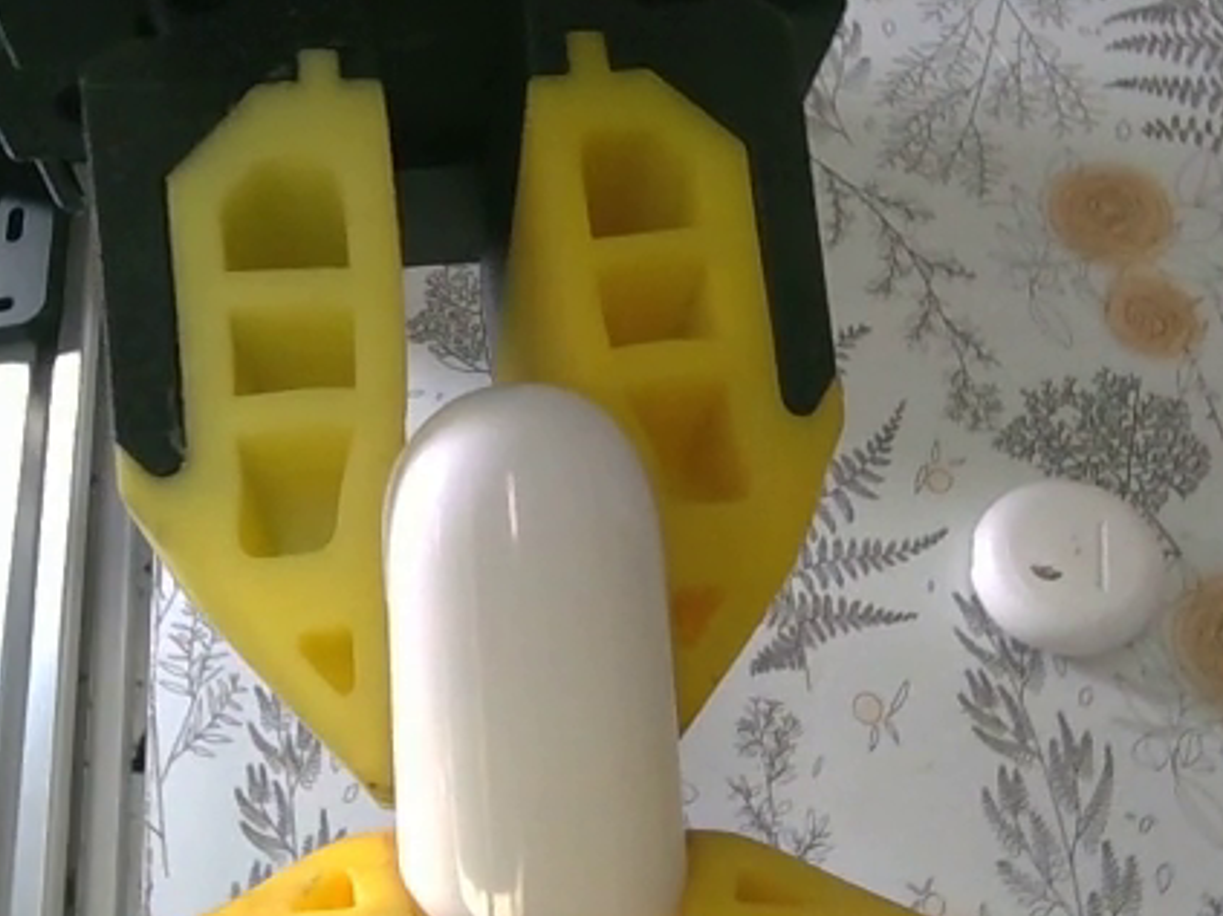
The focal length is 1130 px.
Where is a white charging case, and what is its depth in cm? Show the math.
Location: (527, 648)
Edges: (394, 786), (680, 766)
Size in pixels = √((680 − 394)² + (786 − 766)²) = 287 px
Real size ≈ 2.0 cm
Depth = focal length × real size / size in pixels = 1130 × 2.0 / 287 = 7.9 cm
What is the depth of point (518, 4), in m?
0.105
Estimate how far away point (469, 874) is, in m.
0.074
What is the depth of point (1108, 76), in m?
0.394
